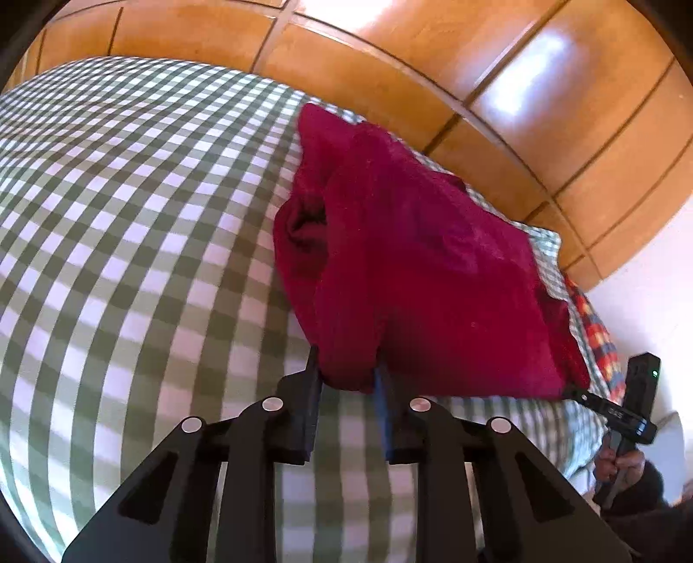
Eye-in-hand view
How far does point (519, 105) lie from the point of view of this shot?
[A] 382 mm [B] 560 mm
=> [A] 382 mm
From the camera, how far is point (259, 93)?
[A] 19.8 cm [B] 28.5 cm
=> [B] 28.5 cm
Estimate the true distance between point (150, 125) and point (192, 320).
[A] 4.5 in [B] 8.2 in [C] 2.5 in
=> [B] 8.2 in
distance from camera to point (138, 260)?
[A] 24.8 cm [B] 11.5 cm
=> [B] 11.5 cm
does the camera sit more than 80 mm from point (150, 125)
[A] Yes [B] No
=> [A] Yes
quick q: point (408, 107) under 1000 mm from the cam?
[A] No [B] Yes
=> [B] Yes
